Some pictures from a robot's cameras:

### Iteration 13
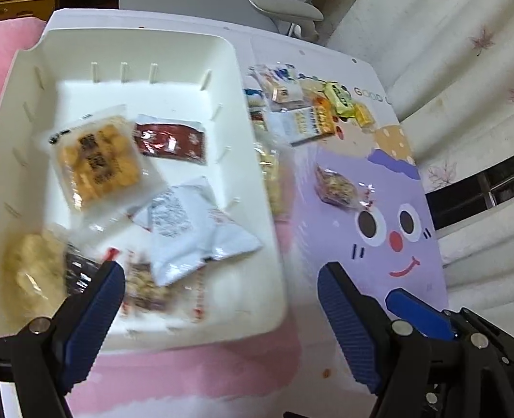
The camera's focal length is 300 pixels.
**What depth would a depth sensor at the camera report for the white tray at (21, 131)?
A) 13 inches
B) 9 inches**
B)


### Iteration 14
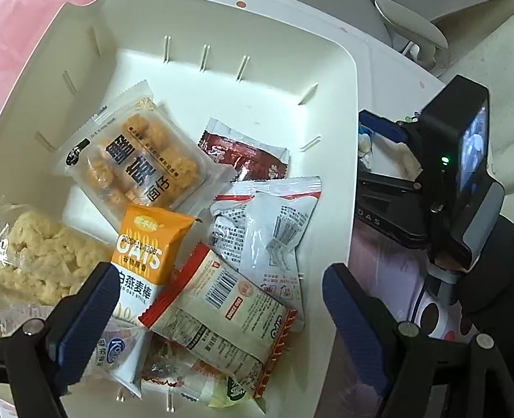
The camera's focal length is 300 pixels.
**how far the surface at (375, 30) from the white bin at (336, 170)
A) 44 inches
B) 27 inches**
B)

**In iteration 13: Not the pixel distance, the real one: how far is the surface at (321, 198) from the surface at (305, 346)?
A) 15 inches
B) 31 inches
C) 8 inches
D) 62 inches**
C)

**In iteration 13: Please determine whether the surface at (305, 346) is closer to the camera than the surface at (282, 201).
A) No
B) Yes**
B)

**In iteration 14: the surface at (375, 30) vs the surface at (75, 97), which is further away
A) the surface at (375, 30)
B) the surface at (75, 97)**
A)

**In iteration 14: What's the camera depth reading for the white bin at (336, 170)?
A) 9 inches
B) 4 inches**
A)

